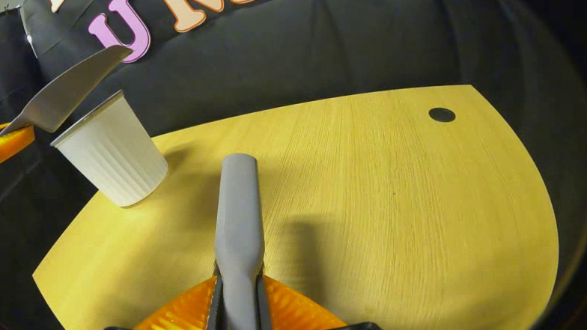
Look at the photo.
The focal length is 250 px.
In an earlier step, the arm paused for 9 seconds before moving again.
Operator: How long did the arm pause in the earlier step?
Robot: 9 seconds
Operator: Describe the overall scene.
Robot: A yellow wood-grain tabletop with a dark round spot near its far right corner stands in front of a black backdrop. Colourful letters hang along the top of the view. Orange gripper parts show at the bottom and left edges, with a grey blade-like object at the left.
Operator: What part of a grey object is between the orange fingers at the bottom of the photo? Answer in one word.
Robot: Handle
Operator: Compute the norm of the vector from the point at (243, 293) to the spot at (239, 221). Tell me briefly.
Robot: That's roughly 2.1 inches.
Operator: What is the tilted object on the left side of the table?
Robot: It is a white, ribbed cup.
